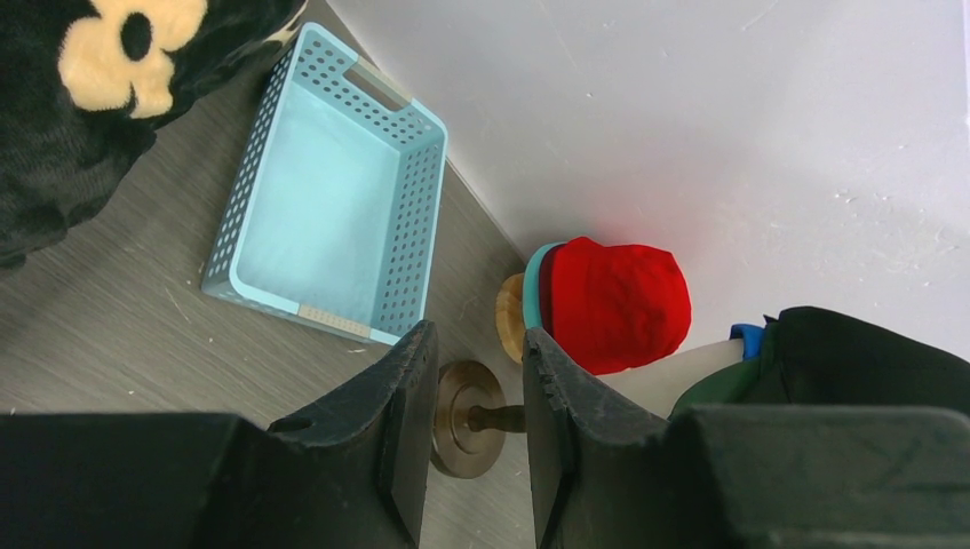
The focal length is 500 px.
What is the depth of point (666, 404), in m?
0.410
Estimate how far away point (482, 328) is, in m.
0.746
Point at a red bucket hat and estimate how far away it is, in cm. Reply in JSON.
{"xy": [618, 302], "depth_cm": 63.7}
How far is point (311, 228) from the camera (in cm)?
54.8
